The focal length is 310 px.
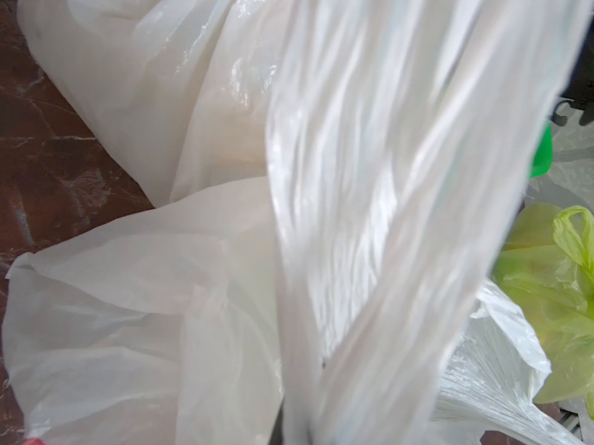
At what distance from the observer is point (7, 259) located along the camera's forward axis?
20.9cm

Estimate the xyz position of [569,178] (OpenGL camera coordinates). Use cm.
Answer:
(55.7, 8.4, -60.2)

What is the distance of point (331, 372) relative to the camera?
77mm

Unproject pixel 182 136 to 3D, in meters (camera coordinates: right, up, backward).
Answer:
(-0.072, 0.051, -0.198)

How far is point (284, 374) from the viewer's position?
0.08 metres

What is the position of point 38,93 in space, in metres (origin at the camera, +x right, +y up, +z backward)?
(-0.181, 0.085, -0.225)

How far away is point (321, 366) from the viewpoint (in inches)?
3.05

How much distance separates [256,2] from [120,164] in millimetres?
136

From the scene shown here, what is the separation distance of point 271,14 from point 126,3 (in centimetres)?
7.4

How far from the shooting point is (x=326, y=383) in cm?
8.3

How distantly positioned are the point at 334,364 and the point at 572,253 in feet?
1.53

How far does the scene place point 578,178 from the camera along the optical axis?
589 mm

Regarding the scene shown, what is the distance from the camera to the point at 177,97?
18.2 centimetres

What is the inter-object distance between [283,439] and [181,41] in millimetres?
179

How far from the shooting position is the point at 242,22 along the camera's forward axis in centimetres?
17.4

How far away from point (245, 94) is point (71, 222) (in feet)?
0.49

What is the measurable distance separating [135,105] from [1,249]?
124mm

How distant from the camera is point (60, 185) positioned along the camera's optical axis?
0.741ft
